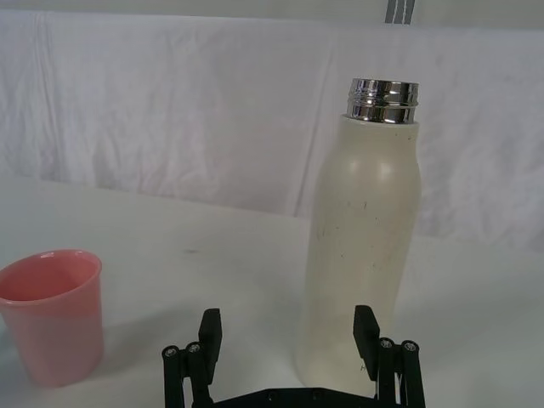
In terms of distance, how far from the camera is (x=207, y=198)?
0.672 meters

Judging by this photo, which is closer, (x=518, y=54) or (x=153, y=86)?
(x=518, y=54)

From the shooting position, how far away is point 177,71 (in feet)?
1.953

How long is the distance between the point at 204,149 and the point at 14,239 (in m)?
0.328

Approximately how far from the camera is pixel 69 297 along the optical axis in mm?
221

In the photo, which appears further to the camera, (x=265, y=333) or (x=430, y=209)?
(x=430, y=209)

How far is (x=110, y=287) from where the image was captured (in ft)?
1.200

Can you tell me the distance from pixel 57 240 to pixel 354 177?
0.437m

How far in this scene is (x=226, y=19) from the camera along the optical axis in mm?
550

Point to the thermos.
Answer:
[366, 255]

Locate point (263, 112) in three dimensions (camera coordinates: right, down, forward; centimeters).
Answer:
(-1.9, -17.0, 58.8)

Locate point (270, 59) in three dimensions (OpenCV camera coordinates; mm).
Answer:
(-7, -250, 553)

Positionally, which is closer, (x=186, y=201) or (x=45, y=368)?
(x=45, y=368)

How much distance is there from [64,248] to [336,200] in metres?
0.400

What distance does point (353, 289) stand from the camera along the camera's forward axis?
208mm

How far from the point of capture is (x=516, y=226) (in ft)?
1.862

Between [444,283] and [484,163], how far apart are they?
24.9 centimetres

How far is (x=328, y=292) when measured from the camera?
0.713 ft
